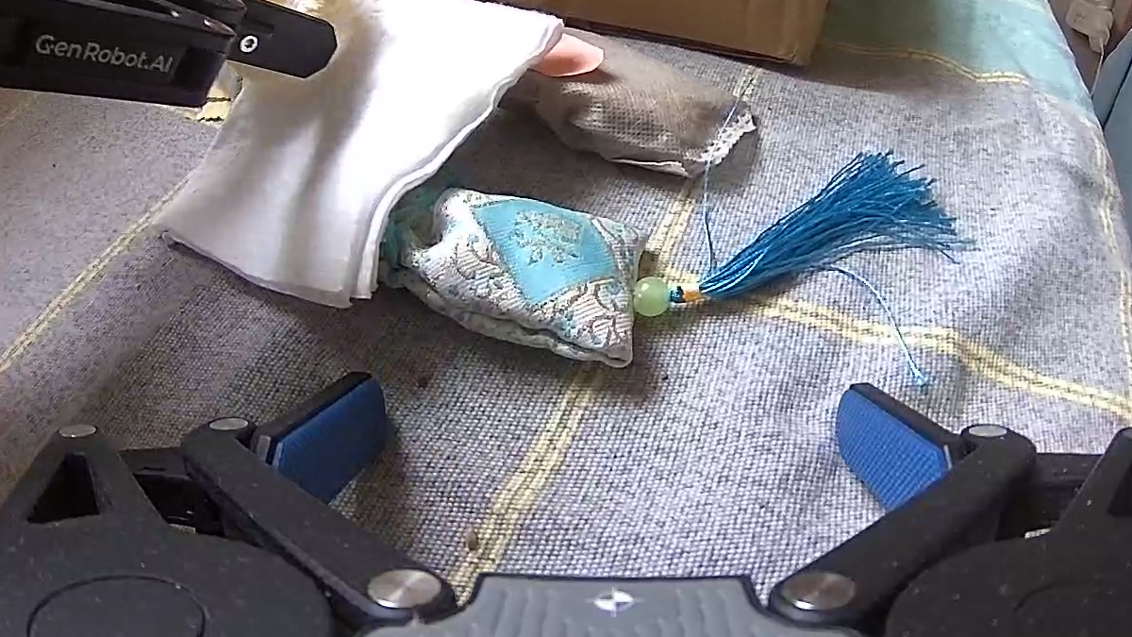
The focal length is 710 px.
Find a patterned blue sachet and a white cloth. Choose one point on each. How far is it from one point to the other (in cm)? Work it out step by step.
Patterned blue sachet: pixel (524, 272), depth ≈ 15.4 cm
White cloth: pixel (304, 174), depth ≈ 17.1 cm
Difference in the image plane ≈ 6.5 cm
Depth difference = 17.1 − 15.4 = 1.7 cm
Distance = √(difference in the image plane² + depth difference²) = √(6.5² + 1.7²) = 6.7 cm
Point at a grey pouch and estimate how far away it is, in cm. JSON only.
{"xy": [634, 109], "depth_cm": 20.3}
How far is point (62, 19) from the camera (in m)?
0.094
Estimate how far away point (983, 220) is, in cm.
19.9
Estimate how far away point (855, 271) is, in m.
0.183
